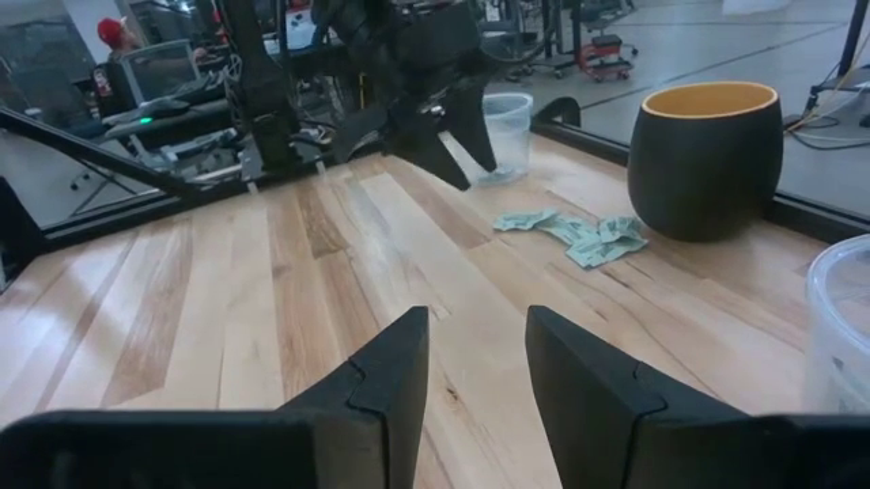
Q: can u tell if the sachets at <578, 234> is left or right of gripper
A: Right.
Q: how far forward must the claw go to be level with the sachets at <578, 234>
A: 28.1 cm.
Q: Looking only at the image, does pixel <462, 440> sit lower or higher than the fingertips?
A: Lower.
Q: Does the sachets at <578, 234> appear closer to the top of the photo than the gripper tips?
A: Yes.
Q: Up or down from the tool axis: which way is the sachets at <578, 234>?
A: Down.
